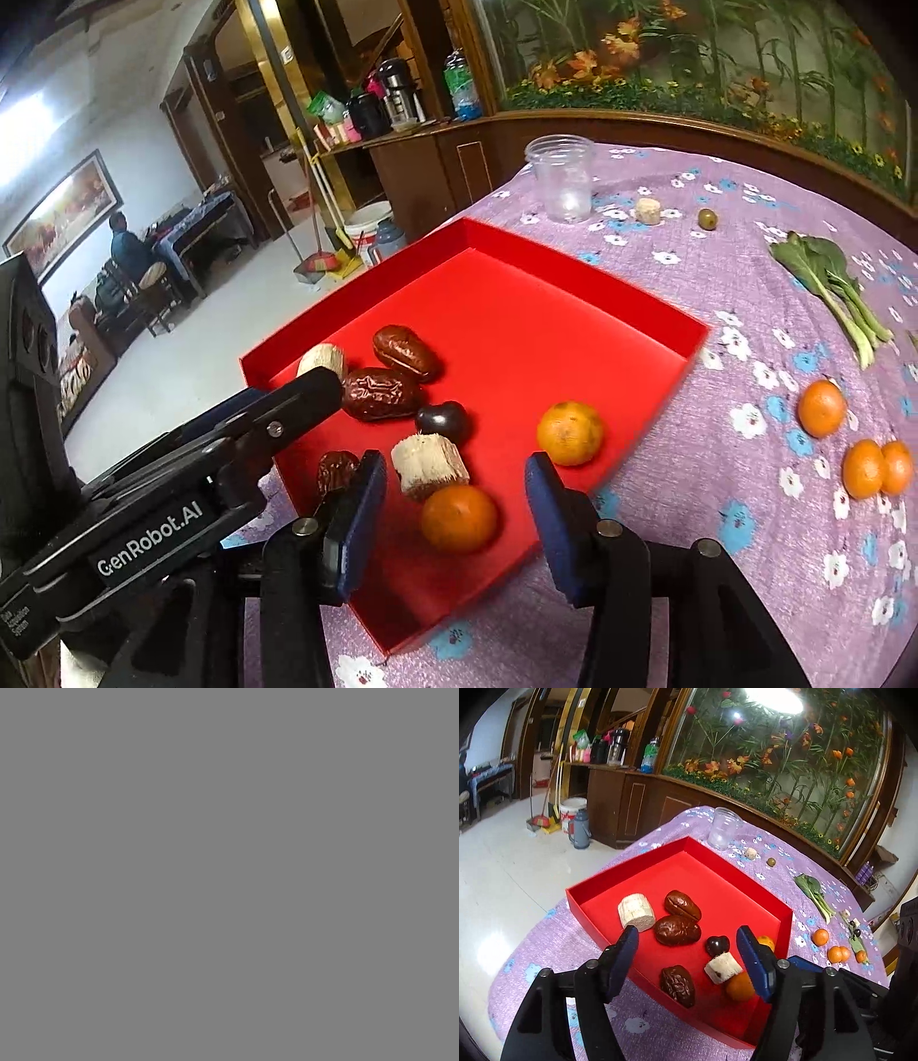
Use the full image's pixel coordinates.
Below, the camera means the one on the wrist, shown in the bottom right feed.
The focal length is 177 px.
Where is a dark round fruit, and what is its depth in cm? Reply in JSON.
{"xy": [717, 945], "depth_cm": 18.1}
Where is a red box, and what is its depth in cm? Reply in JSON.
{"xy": [619, 873], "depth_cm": 21.0}
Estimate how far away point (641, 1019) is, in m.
0.119
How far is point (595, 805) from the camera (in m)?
1.344
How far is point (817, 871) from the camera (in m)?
0.596
